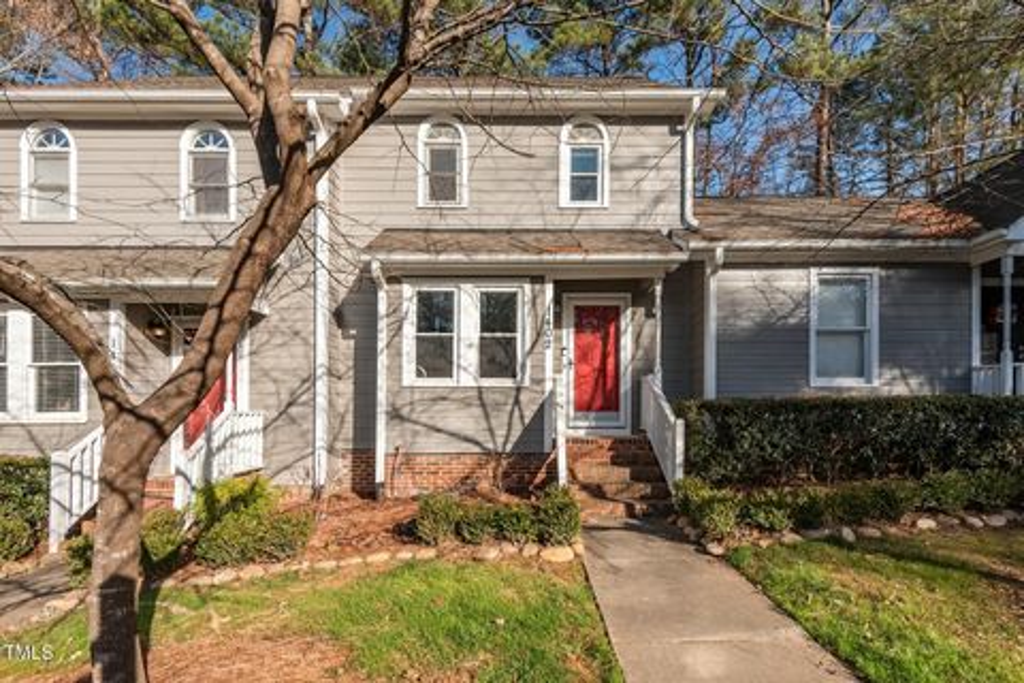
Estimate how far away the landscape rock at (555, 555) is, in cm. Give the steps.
Endpoints: (539, 555), (575, 553)
Real size ≈ 34.7 cm
Size in pixels = √((575 - 539)² + (555 - 553)²) = 36 px
Focal length ≈ 620 px
Depth = focal length × real size / size in pixels = 620 × 34.7 / 36 = 597.6 cm
